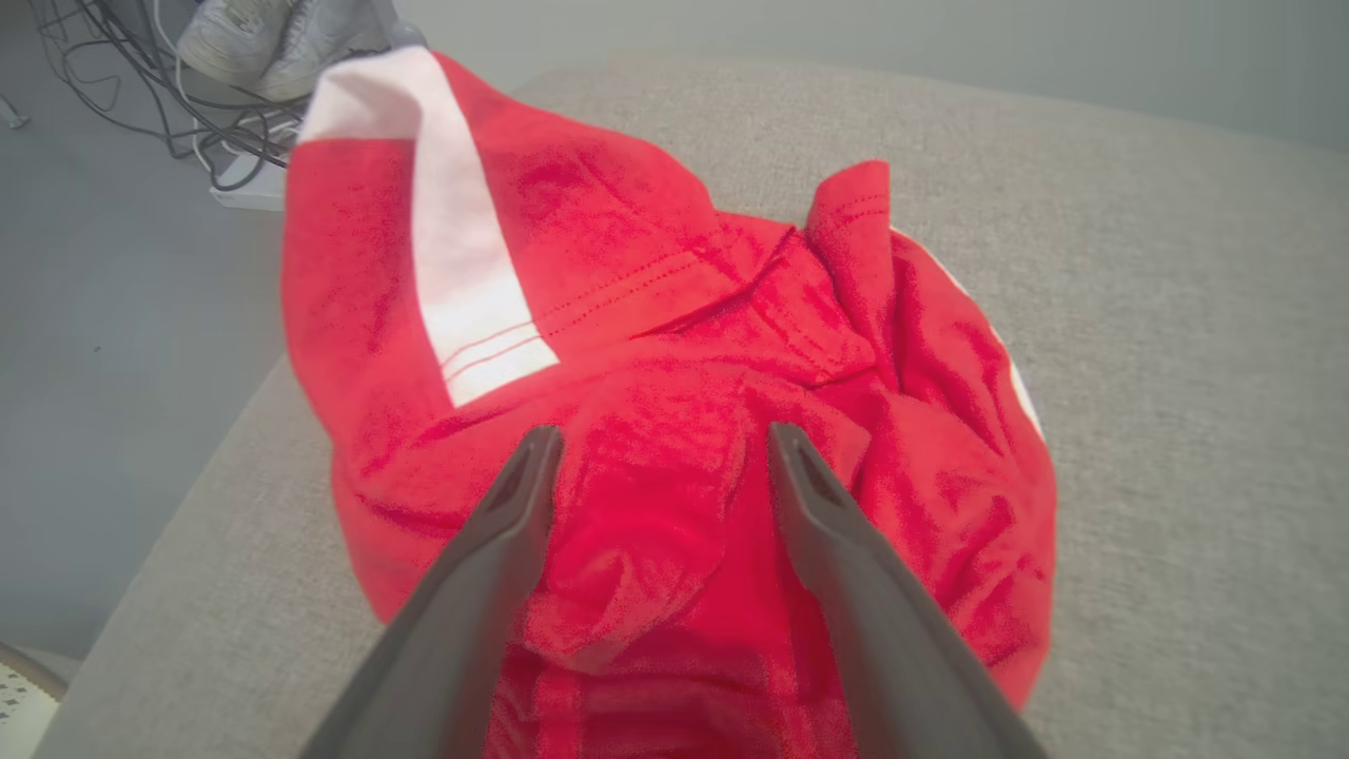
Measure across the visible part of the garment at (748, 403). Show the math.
Real size ≈ 17.5 cm
Edge pixels: (310, 403), (1023, 403)
Apparent size = 1023 - 310 = 713 px
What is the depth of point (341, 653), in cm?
13.0
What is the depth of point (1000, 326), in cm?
16.4
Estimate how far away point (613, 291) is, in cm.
14.3
